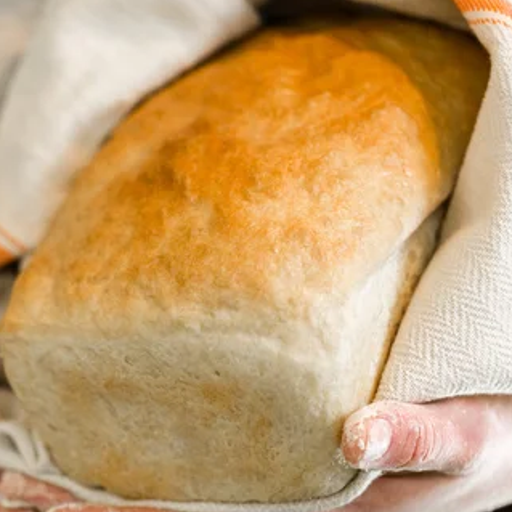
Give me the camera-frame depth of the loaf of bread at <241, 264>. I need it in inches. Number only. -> 17.3
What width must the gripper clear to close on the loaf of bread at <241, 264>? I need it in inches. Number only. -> 4.6
